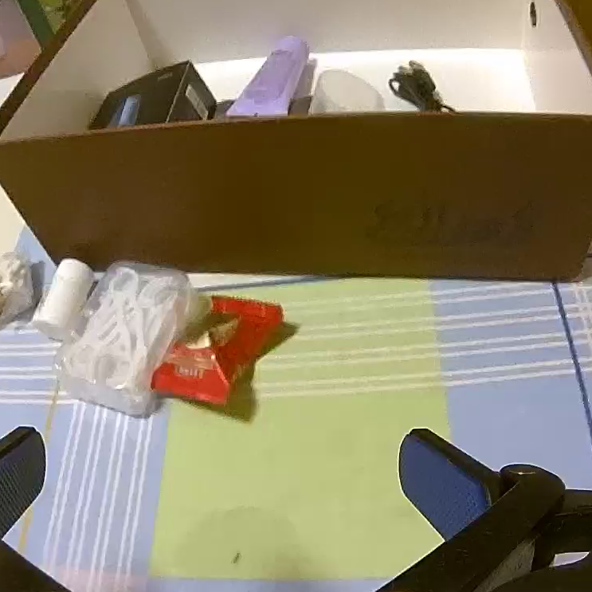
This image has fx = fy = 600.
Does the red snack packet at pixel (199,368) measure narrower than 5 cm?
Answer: yes
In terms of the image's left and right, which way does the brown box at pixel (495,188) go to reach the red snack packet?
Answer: left
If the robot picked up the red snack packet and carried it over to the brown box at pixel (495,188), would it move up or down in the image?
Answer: up
